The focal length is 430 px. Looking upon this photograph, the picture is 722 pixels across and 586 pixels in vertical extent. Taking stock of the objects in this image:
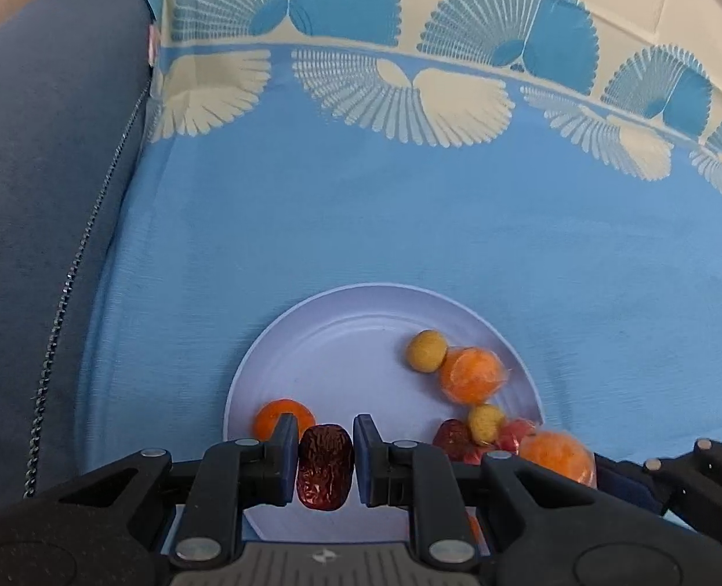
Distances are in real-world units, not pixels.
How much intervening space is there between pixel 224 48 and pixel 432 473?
1.626ft

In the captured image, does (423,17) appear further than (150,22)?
Yes

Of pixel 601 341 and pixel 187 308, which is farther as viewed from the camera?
pixel 601 341

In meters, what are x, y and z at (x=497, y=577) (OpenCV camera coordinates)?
(0.021, 0.042, 0.052)

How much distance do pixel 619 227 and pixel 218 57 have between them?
1.598ft

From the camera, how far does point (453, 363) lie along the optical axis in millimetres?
261

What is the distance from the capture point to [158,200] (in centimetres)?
33.9

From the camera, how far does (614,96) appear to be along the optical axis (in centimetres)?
53.8

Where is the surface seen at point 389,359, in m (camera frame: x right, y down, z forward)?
(0.019, 0.044, 0.284)

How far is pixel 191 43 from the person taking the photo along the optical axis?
40.6 cm

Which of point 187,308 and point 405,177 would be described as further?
point 405,177

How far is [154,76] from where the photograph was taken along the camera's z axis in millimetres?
393

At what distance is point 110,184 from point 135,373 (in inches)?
6.77

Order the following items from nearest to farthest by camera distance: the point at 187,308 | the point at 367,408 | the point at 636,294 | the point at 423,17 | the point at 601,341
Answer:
the point at 367,408, the point at 187,308, the point at 601,341, the point at 636,294, the point at 423,17

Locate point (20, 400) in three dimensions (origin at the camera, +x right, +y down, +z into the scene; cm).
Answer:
(-18.4, 5.6, 17.5)

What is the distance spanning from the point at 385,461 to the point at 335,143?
1.197 ft

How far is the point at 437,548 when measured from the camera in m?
0.06

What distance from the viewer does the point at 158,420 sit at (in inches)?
9.33

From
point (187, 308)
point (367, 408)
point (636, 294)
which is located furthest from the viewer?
point (636, 294)

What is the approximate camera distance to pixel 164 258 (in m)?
0.31

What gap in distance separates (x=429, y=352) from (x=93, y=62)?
0.36 meters

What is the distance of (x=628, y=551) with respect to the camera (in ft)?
0.17

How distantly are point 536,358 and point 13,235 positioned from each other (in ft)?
1.19
